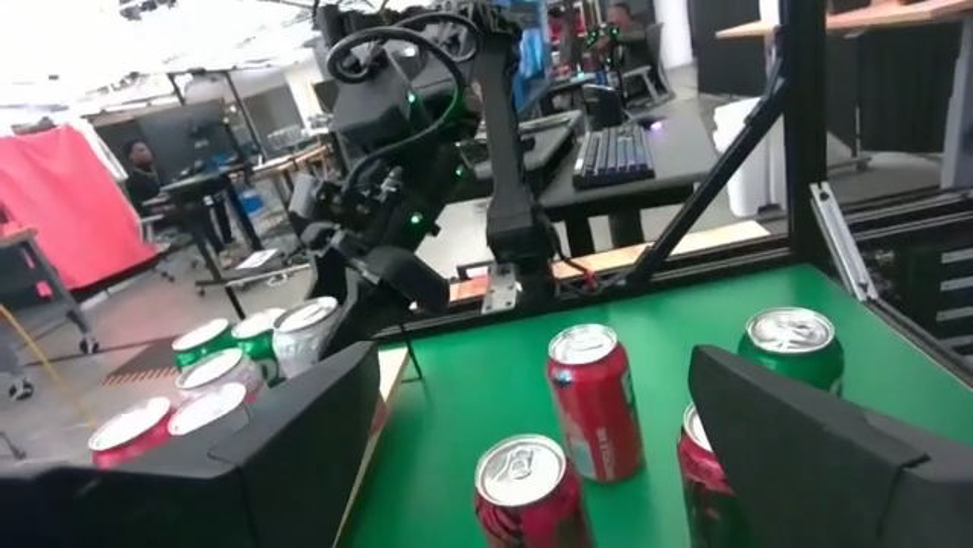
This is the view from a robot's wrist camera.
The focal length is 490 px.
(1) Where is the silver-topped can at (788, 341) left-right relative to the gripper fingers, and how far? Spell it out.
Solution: Right: eighteen centimetres.
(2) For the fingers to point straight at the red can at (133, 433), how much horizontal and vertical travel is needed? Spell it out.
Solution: Left: twenty-seven centimetres, down: seventeen centimetres.
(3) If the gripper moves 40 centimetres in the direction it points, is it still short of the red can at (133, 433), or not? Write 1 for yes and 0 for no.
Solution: 0
